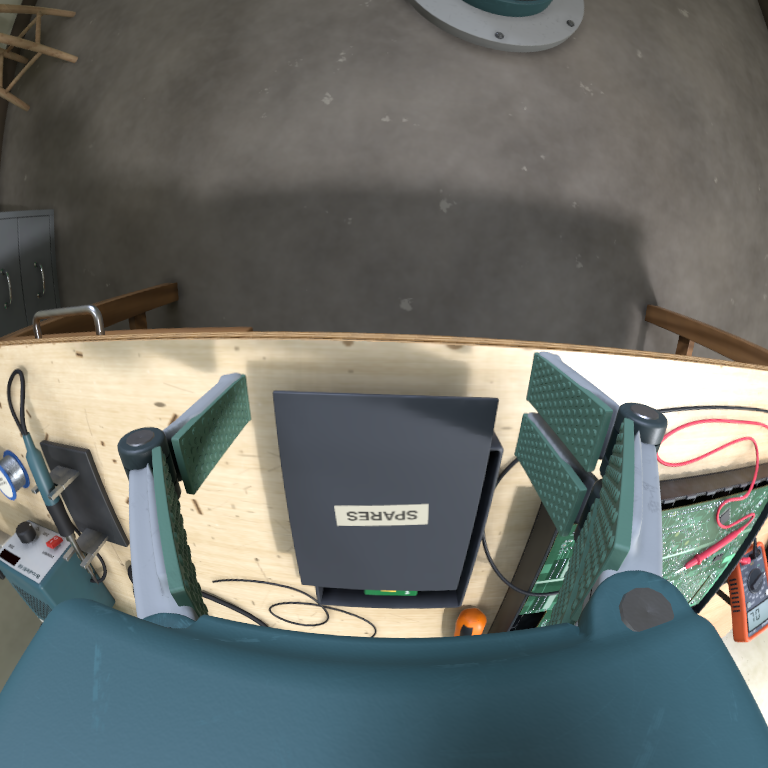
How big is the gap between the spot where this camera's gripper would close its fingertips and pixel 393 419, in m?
0.024

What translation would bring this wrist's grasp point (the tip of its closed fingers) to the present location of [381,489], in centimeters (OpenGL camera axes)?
(-0.3, -5.3, -4.1)

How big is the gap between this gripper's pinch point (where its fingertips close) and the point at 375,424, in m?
0.026

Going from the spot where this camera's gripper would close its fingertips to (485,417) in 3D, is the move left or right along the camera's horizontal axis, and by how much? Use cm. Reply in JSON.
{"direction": "right", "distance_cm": 5.5}

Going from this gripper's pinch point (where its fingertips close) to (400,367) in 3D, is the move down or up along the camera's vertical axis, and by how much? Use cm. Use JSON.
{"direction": "up", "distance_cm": 2.2}

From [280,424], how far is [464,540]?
147 mm

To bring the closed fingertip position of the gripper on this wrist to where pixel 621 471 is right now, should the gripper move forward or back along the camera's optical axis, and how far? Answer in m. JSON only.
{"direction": "back", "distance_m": 0.099}

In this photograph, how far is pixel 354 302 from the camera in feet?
3.133

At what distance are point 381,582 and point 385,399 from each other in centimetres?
15.6

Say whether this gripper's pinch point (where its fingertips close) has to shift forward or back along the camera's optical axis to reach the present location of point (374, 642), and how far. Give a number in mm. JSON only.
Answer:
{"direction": "back", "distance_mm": 133}

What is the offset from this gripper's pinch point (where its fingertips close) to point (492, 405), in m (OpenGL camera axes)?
(0.058, 0.000, -0.018)

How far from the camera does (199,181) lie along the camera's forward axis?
0.820 m

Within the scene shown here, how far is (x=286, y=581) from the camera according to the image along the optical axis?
11.76 inches

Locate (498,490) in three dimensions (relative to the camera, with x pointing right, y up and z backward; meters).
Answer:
(0.085, -0.079, -0.253)

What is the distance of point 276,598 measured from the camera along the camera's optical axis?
0.311 m

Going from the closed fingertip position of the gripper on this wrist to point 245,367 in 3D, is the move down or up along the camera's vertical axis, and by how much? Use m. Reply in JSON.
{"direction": "up", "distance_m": 0.023}

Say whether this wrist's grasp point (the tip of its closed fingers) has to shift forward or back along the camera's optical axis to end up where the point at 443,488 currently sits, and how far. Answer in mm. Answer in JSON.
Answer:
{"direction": "forward", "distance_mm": 40}

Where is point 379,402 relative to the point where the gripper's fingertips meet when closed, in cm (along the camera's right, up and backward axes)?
(-0.4, 0.2, -1.9)

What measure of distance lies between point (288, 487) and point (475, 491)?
11.8 cm

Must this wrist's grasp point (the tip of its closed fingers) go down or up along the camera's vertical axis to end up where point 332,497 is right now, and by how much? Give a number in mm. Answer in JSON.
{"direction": "down", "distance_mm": 59}
